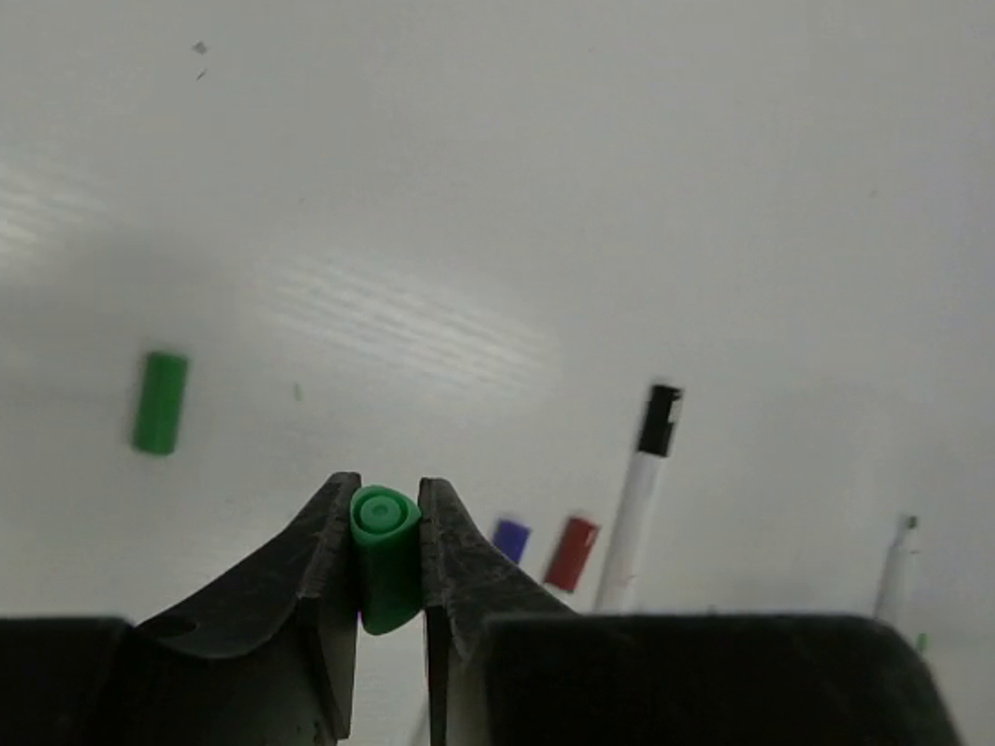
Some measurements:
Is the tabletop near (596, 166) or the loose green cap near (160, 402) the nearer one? the loose green cap
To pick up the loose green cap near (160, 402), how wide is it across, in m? roughly 0.013 metres
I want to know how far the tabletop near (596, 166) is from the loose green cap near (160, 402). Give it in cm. roughly 18.3 centimetres
